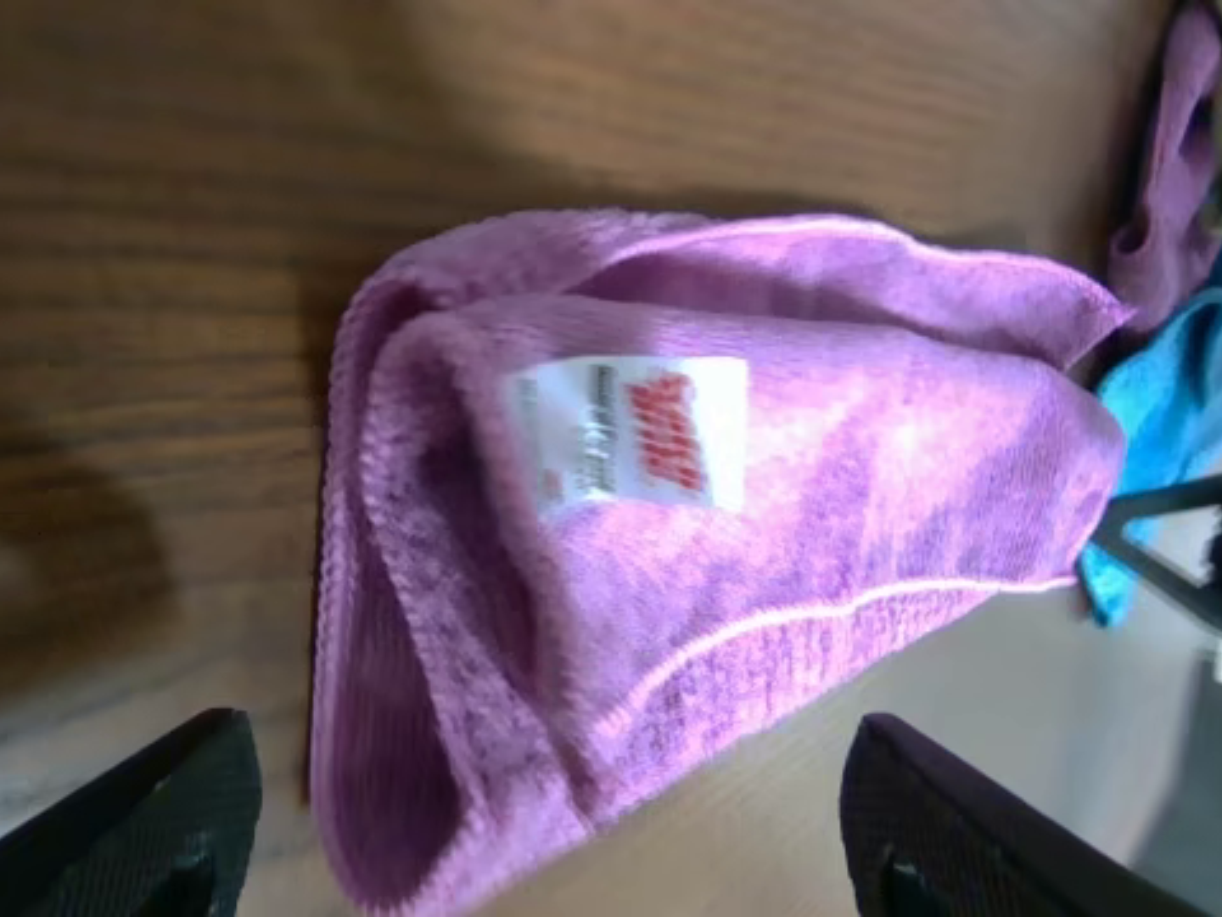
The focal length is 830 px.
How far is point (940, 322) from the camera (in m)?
0.240
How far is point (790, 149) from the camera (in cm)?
18.6
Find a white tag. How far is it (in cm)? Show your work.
Location: (630, 421)
Edges: (523, 434), (744, 434)
Apparent size = 744 - 523 = 221 px
Real size ~ 3.0 cm
Distance = focal length * real size / apparent size = 830 * 3.0 / 221 = 11.3 cm
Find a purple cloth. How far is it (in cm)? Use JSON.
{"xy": [1162, 245], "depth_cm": 36.5}
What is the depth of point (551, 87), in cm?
13.5
